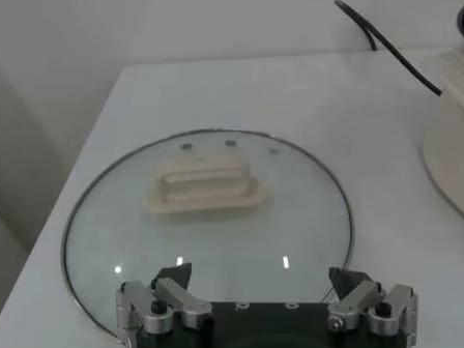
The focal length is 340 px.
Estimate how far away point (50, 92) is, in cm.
63.0
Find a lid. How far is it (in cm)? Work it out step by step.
Location: (219, 199)
Edges: (62, 247), (347, 202)
Size in the image = sqrt((347 - 62)^2 + (247 - 202)^2) = 289 px
Actual size ≈ 28.4 cm
Distance = focal length * actual size / size in the image = 340 * 28.4 / 289 = 33.4 cm
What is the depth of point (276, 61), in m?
0.60
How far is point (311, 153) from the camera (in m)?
0.42
